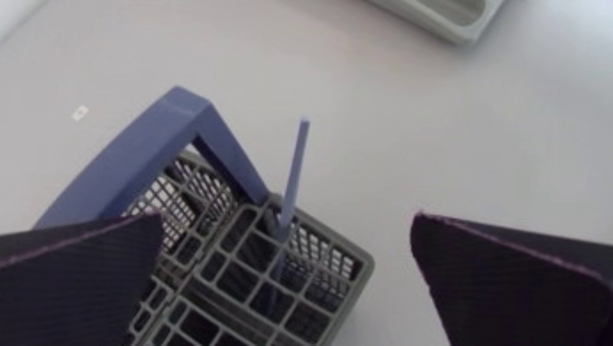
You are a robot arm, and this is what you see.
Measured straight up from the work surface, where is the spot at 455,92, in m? around 0.000 metres
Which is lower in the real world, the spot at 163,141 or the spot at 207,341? the spot at 207,341
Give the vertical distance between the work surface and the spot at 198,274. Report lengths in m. around 0.121 metres
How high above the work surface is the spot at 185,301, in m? around 0.122 metres
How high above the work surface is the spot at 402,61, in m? around 0.000 metres
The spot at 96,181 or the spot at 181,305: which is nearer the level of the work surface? the spot at 181,305
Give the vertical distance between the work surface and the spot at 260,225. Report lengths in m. around 0.119 metres
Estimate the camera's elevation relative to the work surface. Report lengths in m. around 0.307 metres
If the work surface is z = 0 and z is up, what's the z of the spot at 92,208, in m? around 0.216 metres
